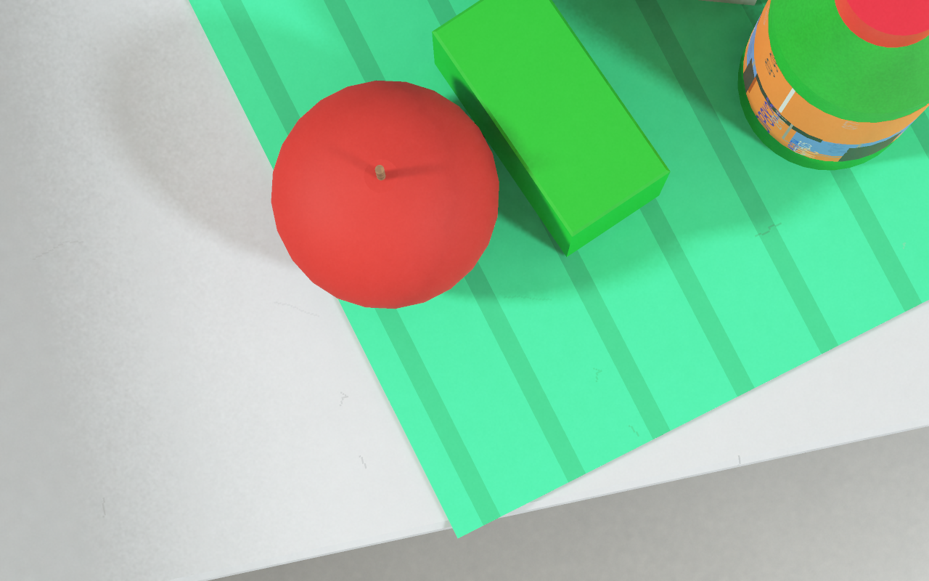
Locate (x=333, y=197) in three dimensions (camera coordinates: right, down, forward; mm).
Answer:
(-37, -26, 622)

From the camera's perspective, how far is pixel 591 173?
2.097ft

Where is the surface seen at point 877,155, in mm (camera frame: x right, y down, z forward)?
(126, -41, 681)

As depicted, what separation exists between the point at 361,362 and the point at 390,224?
0.230 ft

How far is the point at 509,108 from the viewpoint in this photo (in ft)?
2.105

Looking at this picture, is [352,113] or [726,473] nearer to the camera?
[352,113]

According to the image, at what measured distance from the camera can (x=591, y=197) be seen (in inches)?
25.13

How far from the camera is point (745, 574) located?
1.331 meters

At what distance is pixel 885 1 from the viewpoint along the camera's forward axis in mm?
564

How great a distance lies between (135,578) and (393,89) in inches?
6.57

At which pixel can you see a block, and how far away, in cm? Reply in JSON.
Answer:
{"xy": [549, 116], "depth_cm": 64.1}

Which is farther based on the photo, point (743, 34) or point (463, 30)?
point (743, 34)

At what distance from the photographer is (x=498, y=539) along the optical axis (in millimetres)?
1334

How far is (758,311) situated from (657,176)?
6.4 centimetres

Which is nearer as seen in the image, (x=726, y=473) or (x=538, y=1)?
(x=538, y=1)

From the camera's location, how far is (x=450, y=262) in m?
0.633

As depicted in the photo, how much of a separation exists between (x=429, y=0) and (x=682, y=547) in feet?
2.304

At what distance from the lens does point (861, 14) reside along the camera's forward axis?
22.19 inches
